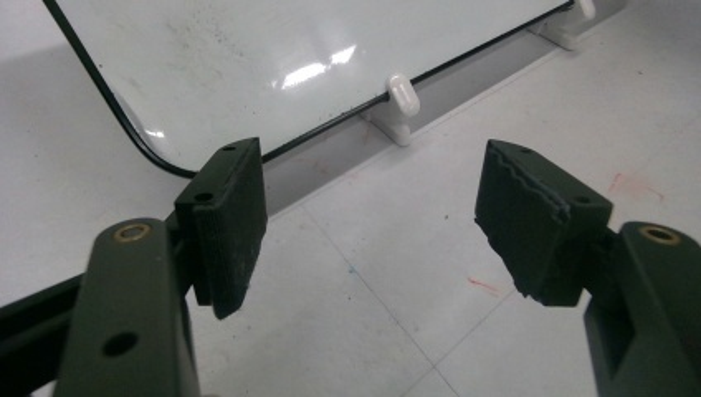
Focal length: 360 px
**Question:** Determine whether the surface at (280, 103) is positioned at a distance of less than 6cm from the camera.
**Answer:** No.

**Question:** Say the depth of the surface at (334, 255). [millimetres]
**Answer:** Somewhere near 158mm.

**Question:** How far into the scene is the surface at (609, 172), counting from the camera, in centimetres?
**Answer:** Depth: 19.3cm.

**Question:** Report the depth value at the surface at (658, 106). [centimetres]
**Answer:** About 22.7cm from the camera.

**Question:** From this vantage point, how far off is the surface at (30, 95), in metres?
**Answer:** Roughly 0.212m.

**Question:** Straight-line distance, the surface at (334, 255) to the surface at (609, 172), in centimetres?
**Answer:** Looks like 15.6cm.

